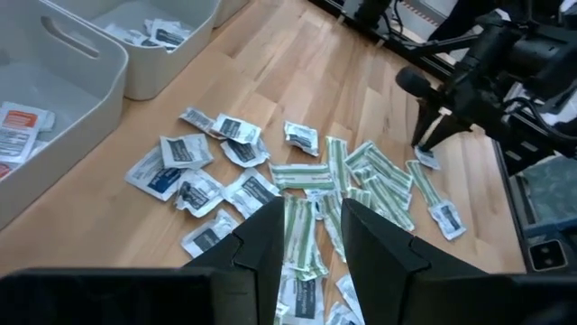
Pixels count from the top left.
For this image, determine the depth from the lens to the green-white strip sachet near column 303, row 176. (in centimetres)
about 36.5 centimetres
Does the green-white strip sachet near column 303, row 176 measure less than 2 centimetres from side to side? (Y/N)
N
